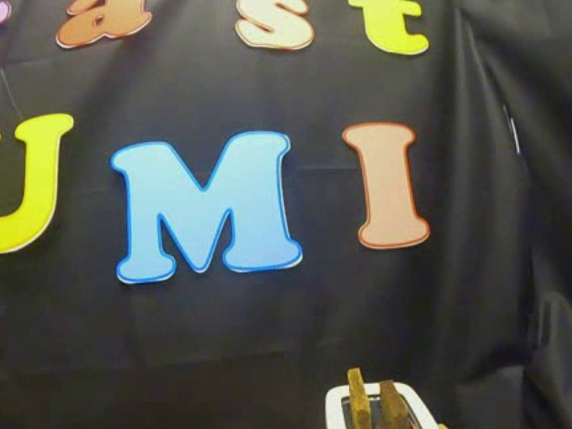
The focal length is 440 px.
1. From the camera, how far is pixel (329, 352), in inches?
33.3 inches.
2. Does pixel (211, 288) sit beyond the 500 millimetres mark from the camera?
Yes.
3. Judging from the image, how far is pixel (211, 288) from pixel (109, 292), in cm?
21.0 centimetres.
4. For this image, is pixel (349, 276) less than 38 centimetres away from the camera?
No.
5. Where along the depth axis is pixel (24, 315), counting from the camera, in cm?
74.2 centimetres.
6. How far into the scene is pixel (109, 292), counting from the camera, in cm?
79.2 centimetres.
